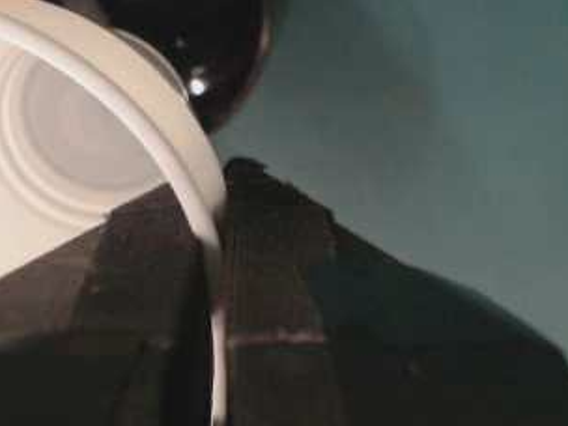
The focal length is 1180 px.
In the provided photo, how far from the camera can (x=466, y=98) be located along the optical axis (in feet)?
1.125

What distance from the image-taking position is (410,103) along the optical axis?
1.133ft

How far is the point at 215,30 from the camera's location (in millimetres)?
325

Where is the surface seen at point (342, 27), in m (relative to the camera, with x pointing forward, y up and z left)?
(0.339, 0.054, -0.017)

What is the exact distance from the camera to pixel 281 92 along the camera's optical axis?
34.8 centimetres

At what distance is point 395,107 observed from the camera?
34.6 cm

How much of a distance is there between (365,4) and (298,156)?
50 mm

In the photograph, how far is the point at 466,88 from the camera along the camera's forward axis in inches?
13.46

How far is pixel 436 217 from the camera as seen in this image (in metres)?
0.356

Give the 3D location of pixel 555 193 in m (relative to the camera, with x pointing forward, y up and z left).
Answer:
(0.350, 0.006, -0.081)

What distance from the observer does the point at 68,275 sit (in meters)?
0.084

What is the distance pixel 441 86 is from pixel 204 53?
0.070 meters

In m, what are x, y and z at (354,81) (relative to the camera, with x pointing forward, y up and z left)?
(0.345, 0.039, -0.021)

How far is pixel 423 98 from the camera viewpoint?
34.4 cm
